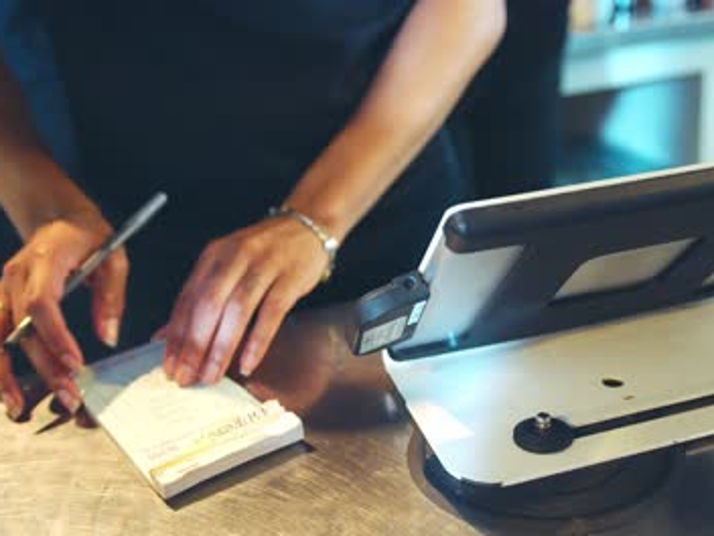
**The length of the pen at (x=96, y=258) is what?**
153 millimetres.

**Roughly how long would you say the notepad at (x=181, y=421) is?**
140 millimetres.

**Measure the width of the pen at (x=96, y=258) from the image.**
8 millimetres.

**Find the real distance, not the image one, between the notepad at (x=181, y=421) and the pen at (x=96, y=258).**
166 millimetres.

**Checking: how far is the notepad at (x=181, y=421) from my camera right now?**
1053 millimetres.

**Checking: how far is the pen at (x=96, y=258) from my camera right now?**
1164 millimetres.

